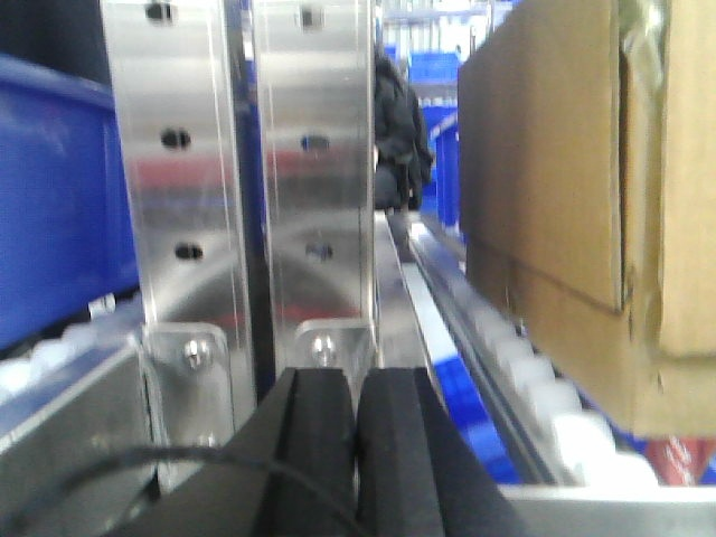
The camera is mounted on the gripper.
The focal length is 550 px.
Q: Check if the roller track near (525, 369) is closer to camera than the point at (484, 515).
A: No.
Q: Find the distance between the carton near (561, 167) and the camera. In cm, please.
A: 28 centimetres.
Q: If you stretched a string from the point at (484, 515) straight to the point at (680, 292), how long would it be? In cm, please.
A: 18 centimetres.
